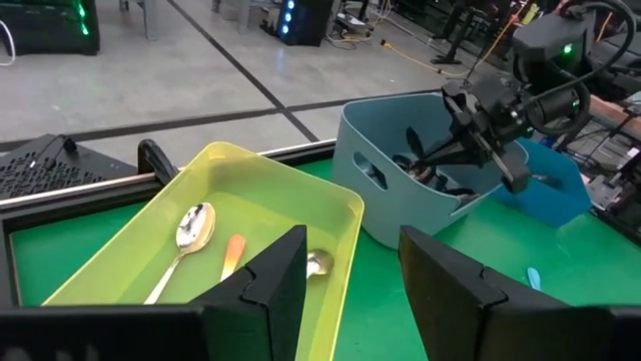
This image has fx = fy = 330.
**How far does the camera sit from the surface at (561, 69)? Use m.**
Approximately 0.37 m.

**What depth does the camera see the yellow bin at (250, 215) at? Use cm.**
Its depth is about 39 cm.

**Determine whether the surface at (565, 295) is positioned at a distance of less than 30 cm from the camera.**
nope

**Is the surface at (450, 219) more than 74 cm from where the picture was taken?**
nope

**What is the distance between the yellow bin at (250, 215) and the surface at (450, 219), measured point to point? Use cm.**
About 24 cm apart.

